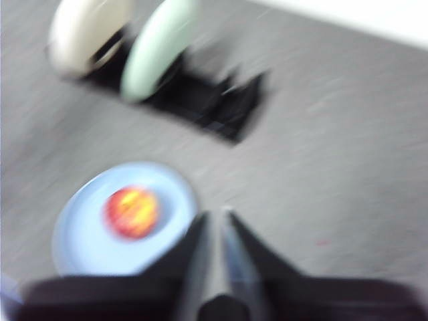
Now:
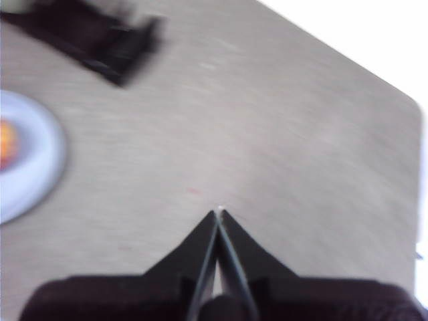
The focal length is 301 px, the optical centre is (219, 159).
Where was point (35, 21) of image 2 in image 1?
[163, 100]
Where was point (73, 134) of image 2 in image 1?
[202, 194]
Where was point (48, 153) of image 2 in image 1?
[184, 214]
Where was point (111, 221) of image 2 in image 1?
hidden
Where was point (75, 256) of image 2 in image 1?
hidden
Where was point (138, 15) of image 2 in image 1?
[244, 74]
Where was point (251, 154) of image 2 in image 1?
[382, 194]
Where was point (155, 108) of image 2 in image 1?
[270, 158]
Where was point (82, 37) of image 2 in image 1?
[200, 106]
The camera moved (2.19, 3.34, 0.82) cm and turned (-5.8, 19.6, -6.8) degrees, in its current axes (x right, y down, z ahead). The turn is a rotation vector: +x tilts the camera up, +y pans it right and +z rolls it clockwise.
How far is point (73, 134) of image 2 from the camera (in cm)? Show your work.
In image 1: (202, 194)
Lens distortion: small
Corrected for the turn = (202, 194) rotated by (5.8, -19.6, 6.8) degrees = (90, 156)
Parallax in y = 156 - 134 = 22 px
Pixels from centre = 156 - 159 = -3 px
Depth = (focal length × move down - pixels from centre × move ahead) / parallax = (301 × 3.34 - (-3) × 0.82) / 22 = (1005.34 - (-2.46)) / 22 = 1007.8 / 22 = 45.8 cm
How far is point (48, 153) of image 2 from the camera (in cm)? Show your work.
In image 1: (184, 214)
Lens distortion: small
Corrected for the turn = (184, 214) rotated by (5.8, -19.6, 6.8) degrees = (67, 176)
Parallax in y = 176 - 153 = 23 px
Pixels from centre = 176 - 159 = 17 px
Depth = (focal length × move down - pixels from centre × move ahead) / parallax = (301 × 3.34 - 17 × 0.82) / 23 = (1005.34 - 13.94) / 23 = 991.4 / 23 = 43.1 cm
